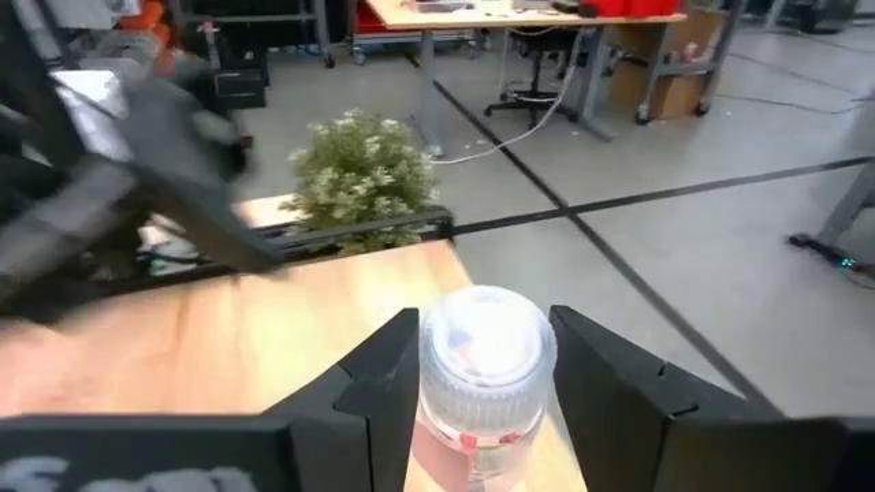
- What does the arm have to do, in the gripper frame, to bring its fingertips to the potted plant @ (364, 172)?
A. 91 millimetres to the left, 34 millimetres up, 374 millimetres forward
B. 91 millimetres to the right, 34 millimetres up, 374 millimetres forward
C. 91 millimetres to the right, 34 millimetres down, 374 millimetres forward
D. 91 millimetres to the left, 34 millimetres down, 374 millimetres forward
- D. 91 millimetres to the left, 34 millimetres down, 374 millimetres forward
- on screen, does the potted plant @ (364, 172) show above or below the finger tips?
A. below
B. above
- B. above
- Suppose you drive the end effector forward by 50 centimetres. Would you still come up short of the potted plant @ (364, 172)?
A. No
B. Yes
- A. No
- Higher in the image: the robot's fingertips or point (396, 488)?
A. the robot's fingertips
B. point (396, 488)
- A. the robot's fingertips
